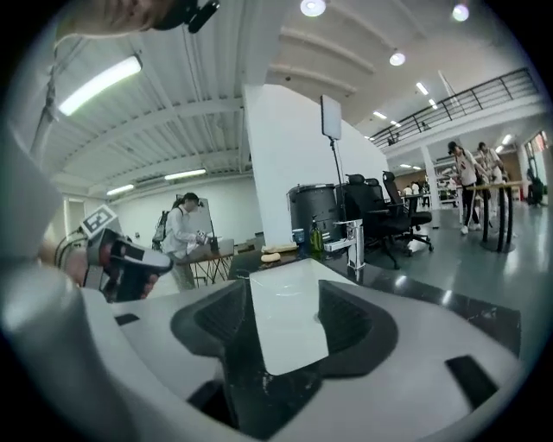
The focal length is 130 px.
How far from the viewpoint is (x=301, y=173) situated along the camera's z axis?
1684 millimetres

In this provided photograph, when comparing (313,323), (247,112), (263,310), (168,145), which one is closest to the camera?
(313,323)

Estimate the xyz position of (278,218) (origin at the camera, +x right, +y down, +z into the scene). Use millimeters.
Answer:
(13, 17, 1306)

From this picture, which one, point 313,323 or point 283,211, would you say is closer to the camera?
point 313,323

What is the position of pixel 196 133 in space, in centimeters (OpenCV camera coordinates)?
(-167.5, -174.2, 217.2)

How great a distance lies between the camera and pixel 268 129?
1.268 meters

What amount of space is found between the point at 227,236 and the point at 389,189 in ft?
14.205

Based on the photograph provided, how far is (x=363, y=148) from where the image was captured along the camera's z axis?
252.4 cm

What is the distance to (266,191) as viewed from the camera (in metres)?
1.280

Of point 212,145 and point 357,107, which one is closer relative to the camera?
point 212,145

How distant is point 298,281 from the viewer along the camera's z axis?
441 mm

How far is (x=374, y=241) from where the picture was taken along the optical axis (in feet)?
5.622

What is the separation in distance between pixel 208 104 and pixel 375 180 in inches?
124.38

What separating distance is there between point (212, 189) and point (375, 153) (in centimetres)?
492.1

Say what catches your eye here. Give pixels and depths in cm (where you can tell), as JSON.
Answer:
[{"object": "basin", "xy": [289, 319], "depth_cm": 26.3}, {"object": "person", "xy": [181, 237]}]

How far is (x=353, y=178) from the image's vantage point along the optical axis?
62.59 inches

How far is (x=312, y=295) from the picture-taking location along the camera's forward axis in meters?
0.350

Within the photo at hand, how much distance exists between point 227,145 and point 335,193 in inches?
114.32
